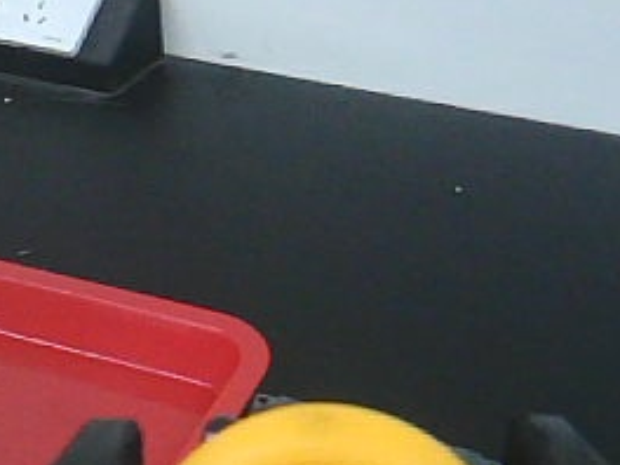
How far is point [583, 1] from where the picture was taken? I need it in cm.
82.5 cm
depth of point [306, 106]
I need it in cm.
88.4 cm
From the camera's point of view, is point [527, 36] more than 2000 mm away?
No
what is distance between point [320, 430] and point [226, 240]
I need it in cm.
61.0 cm
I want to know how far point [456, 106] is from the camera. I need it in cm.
89.4 cm
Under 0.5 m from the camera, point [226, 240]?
No
